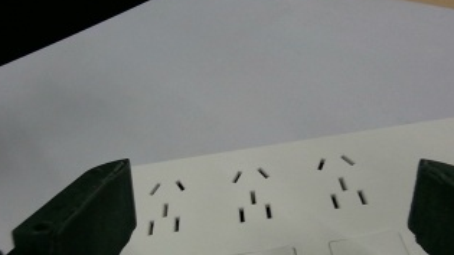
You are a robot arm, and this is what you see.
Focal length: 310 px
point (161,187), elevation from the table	2.4 cm
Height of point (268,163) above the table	2.5 cm
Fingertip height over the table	6.4 cm
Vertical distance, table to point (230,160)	2.4 cm
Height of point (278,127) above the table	0.0 cm
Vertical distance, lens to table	15.1 cm
